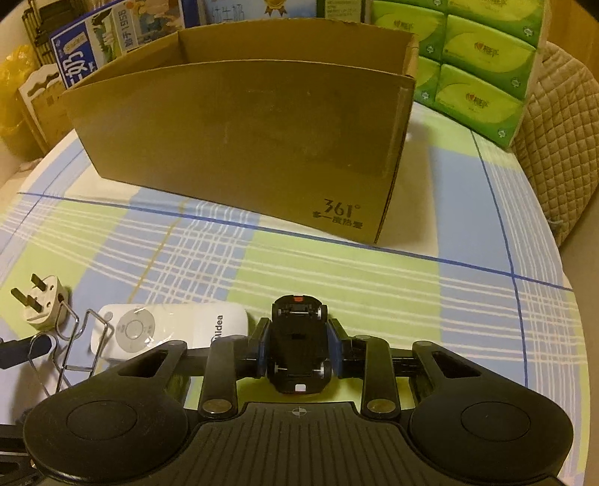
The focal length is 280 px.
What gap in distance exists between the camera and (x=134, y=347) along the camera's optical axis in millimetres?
145

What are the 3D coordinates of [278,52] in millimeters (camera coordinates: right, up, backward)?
(-26, 257, -279)

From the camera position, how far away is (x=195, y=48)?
297mm

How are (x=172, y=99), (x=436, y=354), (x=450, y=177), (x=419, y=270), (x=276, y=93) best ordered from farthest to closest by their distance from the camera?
(x=450, y=177) > (x=419, y=270) > (x=172, y=99) > (x=276, y=93) > (x=436, y=354)

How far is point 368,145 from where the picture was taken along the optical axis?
138 mm

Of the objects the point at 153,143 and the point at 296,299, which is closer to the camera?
the point at 296,299

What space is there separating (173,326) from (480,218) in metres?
0.265

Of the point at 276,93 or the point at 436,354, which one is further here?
the point at 276,93

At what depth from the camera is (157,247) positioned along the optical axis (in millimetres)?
211

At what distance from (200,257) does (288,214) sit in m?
0.075

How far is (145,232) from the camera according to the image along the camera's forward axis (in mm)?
221

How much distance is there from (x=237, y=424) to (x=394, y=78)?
0.139m

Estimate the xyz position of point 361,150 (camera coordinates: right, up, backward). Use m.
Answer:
(0.034, 0.059, -0.142)

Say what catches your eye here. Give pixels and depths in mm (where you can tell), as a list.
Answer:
- small black toy car (298, 340): 129 mm
- plug (39, 303)
- remote (169, 329): 154 mm

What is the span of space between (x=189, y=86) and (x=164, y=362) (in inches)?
6.04

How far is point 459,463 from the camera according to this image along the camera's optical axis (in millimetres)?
35

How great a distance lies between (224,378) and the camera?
70mm

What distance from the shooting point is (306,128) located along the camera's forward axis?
0.143 metres
